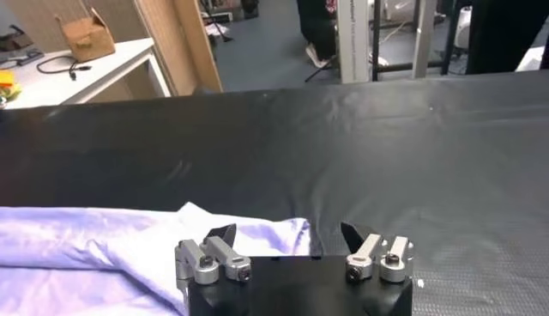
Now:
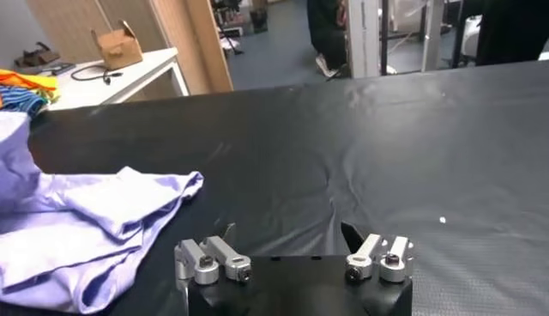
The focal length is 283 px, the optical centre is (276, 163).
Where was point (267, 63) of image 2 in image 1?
[256, 52]
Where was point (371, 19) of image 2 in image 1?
[360, 11]
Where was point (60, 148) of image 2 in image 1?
[5, 159]
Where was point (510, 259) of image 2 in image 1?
out of view
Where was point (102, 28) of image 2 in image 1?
[78, 13]
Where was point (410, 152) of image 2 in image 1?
[389, 184]
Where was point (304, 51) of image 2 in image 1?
[293, 40]
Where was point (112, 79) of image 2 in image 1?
[79, 74]
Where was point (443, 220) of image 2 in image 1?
[421, 283]
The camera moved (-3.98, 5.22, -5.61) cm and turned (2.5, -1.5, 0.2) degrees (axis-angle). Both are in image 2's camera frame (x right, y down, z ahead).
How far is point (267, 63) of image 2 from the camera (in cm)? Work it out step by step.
In image 1: (256, 52)
Lens distortion: small
With the camera's turn undone = (256, 52) rotated by (-2.5, 1.5, -0.2) degrees = (263, 66)
Disparity in x = 263 - 267 = -4 px, too small to triangulate
Estimated depth ~ 344.2 cm
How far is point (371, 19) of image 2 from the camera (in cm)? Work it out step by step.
In image 1: (360, 11)
Lens distortion: small
With the camera's turn undone = (360, 11) rotated by (-2.5, 1.5, -0.2) degrees = (366, 25)
Disparity in y = 25 - 19 = 6 px, too small to triangulate
Estimated depth ~ 117.9 cm
